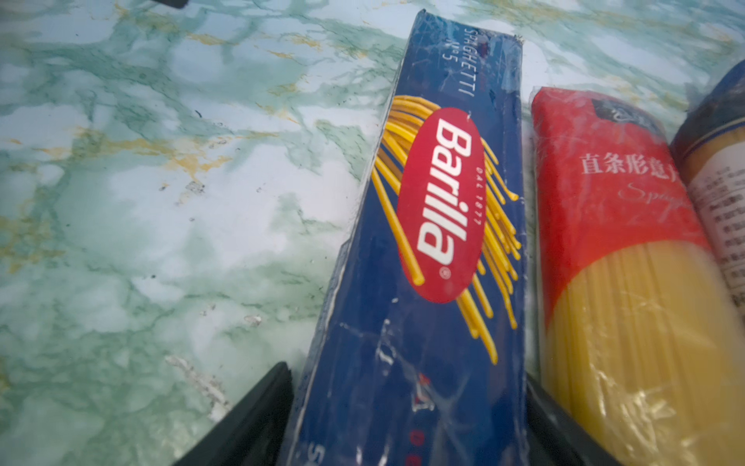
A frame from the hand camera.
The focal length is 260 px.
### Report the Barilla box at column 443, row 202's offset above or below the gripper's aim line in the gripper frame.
5.3 centimetres up.

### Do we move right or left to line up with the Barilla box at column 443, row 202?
Right.

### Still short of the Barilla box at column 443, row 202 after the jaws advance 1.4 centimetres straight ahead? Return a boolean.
True

